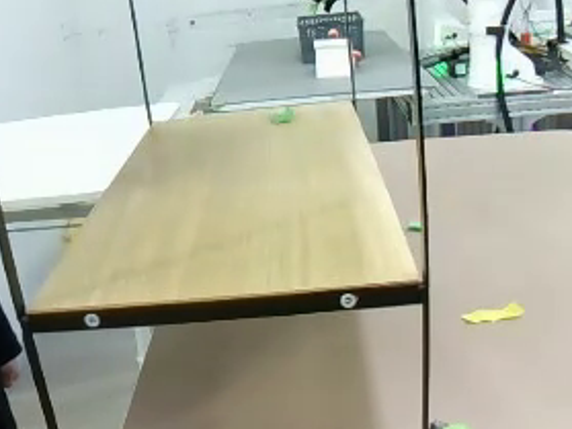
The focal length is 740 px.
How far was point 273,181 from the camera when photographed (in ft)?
1.667

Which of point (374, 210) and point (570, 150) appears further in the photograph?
point (570, 150)

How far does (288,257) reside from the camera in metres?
0.389

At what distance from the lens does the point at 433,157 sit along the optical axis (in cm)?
105.7

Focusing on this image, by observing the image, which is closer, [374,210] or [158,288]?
[158,288]

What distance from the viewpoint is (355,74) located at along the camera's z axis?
6.893 feet

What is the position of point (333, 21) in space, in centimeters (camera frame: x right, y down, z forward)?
(15.1, -57.5, 218.1)

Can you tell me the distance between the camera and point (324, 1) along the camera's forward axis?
7.039 ft

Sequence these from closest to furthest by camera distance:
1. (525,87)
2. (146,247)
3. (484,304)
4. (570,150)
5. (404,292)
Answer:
(404,292)
(146,247)
(484,304)
(570,150)
(525,87)

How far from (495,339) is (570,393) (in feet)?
0.304

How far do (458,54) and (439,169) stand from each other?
150.4 centimetres

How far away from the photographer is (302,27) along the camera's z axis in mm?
2227

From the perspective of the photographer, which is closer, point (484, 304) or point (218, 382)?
point (218, 382)

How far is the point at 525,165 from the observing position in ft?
3.255

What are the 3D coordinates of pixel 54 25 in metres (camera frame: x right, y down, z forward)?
(-1.058, -0.888, 3.262)

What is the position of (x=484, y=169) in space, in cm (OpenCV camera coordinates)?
(27.1, -6.1, 98.6)

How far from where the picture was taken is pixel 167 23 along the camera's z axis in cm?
347.7

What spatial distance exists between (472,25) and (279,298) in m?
1.816

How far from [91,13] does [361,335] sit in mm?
3167

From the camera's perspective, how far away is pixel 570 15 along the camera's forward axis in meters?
3.020

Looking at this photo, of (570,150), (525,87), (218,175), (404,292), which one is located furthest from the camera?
(525,87)

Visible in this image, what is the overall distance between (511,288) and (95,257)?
41.7 cm

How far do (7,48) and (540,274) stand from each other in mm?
2622
